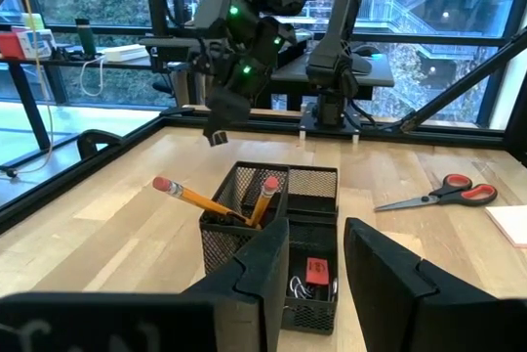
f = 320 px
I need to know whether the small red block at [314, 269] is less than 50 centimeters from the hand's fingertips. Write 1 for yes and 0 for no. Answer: 1
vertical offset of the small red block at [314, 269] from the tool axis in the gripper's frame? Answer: down 13.6 centimeters
